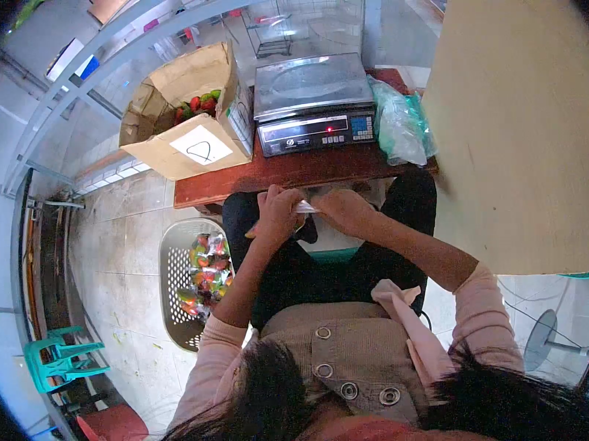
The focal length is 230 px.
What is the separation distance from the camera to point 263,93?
59.2 cm

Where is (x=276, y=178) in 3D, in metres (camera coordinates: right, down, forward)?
(-0.052, -0.122, 0.659)

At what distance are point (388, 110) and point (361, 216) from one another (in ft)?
1.309

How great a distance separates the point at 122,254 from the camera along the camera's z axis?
1215 millimetres

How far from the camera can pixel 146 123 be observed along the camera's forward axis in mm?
606

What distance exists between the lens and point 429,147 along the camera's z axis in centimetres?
57.5

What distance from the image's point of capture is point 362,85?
54.8 cm

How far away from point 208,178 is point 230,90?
333 millimetres

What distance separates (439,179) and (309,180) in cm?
39.4

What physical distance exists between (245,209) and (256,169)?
0.475ft

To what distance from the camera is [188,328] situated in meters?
0.738

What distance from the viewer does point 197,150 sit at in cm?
53.7

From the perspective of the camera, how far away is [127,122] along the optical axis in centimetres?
50.7

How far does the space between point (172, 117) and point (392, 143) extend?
2.593ft

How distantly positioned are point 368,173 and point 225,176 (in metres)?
0.443

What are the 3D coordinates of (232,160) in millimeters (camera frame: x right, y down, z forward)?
(-182, -177, 636)

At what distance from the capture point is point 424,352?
0.597ft

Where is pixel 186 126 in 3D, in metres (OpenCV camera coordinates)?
(-0.248, -0.214, 0.442)
